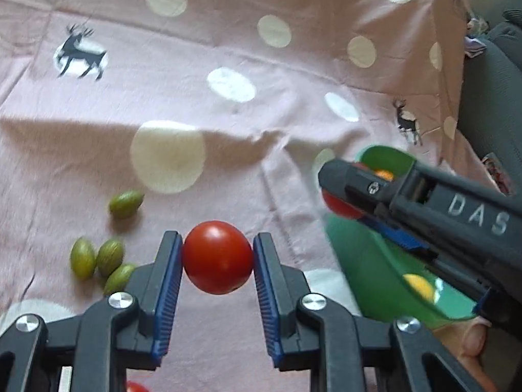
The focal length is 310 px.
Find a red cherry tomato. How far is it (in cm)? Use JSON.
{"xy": [216, 256], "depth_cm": 10.8}
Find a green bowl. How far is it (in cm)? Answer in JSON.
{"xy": [373, 263], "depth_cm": 20.3}
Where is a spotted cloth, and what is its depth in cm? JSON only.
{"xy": [242, 59], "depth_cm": 46.2}
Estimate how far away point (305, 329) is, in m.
0.07
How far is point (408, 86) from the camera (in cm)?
56.5
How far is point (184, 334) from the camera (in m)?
0.19
